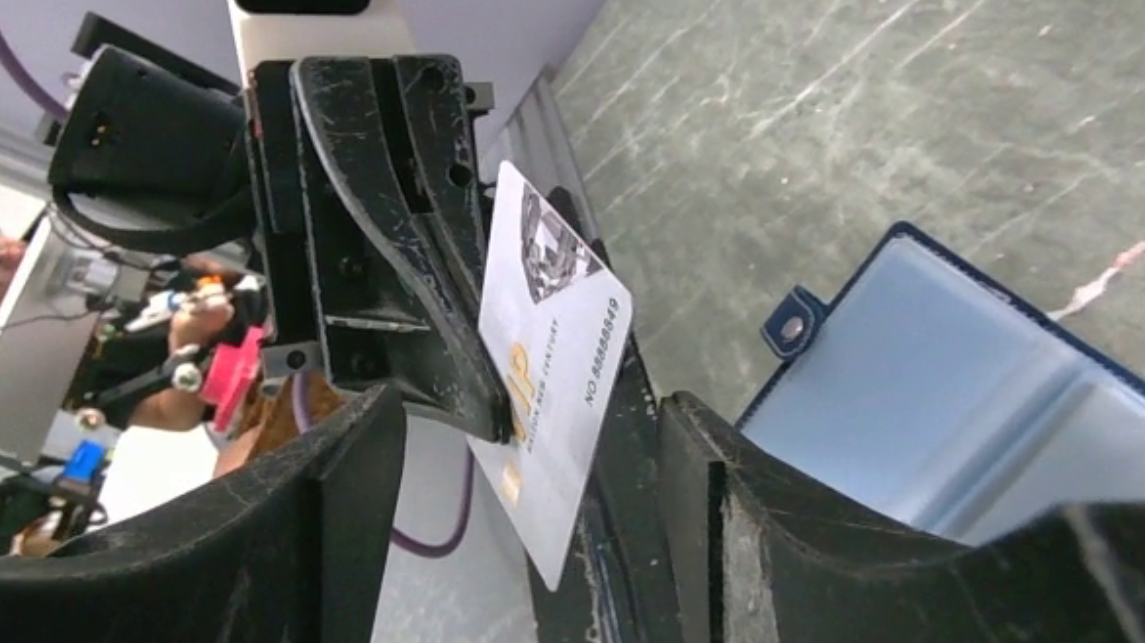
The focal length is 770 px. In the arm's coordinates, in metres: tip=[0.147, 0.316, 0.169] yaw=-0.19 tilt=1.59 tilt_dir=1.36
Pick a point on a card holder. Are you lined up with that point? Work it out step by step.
Card holder: at (925, 393)
Where the gripper would land, going straight down: (564, 404)
Gap right in the picture ≈ 0.007 m
Gap up in the picture ≈ 0.050 m
Picture right, in the arm's axes = (cos(yaw), sin(yaw)) = (cos(-0.19), sin(-0.19)) = (0.982, -0.189)
Picture up, in the arm's axes = (-sin(yaw), cos(yaw)) = (0.189, 0.982)
Move = gap right × picture right + gap up × picture up = 0.007 × (0.982, -0.189) + 0.050 × (0.189, 0.982) = (0.016, 0.048) m
Goal = tip + move = (0.147, 0.316) + (0.016, 0.048) = (0.163, 0.364) m
Length of the move = √(0.016² + 0.048²) = 0.051 m
Lined up (within 0.02 m)? 0.051 ≥ 0.02, so no
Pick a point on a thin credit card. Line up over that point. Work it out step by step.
Thin credit card: at (555, 309)
Where the gripper would land, going straight down: (564, 404)
Gap right in the picture ≈ 0.010 m
Gap up in the picture ≈ 0.013 m
Picture right, in the arm's axes = (cos(yaw), sin(yaw)) = (cos(-0.19), sin(-0.19)) = (0.982, -0.189)
Picture up, in the arm's axes = (-sin(yaw), cos(yaw)) = (0.189, 0.982)
Move = gap right × picture right + gap up × picture up = 0.010 × (0.982, -0.189) + 0.013 × (0.189, 0.982) = (0.012, 0.011) m
Goal = tip + move = (0.147, 0.316) + (0.012, 0.011) = (0.159, 0.327) m
Length of the move = √(0.012² + 0.011²) = 0.016 m
Lined up already (within 0.02 m)? 0.016 < 0.02, so yes
